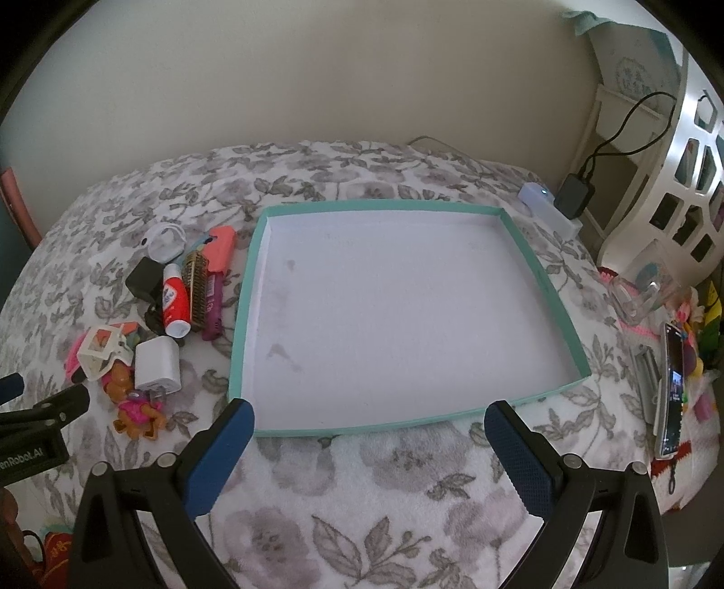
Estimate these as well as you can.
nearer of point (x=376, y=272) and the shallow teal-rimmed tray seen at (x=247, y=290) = shallow teal-rimmed tray seen at (x=247, y=290)
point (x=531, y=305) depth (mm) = 255
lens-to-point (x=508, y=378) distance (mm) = 211
